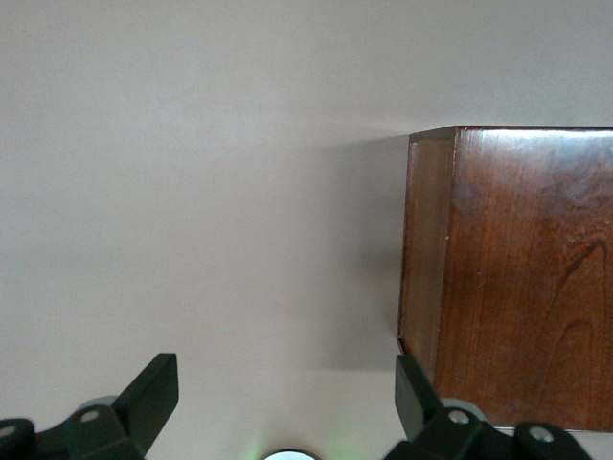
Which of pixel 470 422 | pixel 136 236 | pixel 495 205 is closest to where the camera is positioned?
pixel 470 422

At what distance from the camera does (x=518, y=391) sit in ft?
1.389

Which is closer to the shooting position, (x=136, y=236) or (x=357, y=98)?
(x=357, y=98)

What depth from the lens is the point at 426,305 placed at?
46.1cm

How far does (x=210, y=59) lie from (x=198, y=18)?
0.194 feet

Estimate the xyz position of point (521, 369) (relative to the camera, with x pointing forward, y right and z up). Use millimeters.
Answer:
(417, 240, -153)

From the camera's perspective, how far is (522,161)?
0.369 meters

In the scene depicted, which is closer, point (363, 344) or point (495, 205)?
point (495, 205)

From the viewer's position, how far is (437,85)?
1.814 ft

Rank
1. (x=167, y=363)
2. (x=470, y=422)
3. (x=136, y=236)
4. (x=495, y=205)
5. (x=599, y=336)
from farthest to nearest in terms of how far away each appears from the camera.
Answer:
(x=136, y=236), (x=599, y=336), (x=495, y=205), (x=167, y=363), (x=470, y=422)

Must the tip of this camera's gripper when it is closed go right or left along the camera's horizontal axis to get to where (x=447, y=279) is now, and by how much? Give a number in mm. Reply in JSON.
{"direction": "right", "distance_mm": 159}

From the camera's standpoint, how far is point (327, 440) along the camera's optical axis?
0.694m

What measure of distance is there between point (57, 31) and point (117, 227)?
0.309 meters

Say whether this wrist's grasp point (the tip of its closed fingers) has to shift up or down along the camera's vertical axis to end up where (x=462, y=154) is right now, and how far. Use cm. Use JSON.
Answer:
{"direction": "up", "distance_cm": 14.2}

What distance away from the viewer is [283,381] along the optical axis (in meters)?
0.671

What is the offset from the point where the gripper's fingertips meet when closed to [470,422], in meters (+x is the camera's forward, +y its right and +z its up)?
(-0.062, 0.055, 0.010)

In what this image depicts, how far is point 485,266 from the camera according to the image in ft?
1.291

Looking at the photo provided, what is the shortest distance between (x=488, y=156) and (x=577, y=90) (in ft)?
1.023

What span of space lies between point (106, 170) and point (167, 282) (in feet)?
0.688

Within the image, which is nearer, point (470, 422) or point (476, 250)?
point (470, 422)

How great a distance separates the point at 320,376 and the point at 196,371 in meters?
0.225

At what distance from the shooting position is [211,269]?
2.072 feet

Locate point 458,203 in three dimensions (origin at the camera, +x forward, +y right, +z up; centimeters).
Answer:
(38.1, 15.3, 3.1)

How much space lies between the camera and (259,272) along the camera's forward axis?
2.064 feet

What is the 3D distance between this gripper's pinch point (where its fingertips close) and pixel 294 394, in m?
0.561

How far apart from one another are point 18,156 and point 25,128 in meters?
0.048

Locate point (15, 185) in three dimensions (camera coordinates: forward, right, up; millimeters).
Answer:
(614, -490, 81)
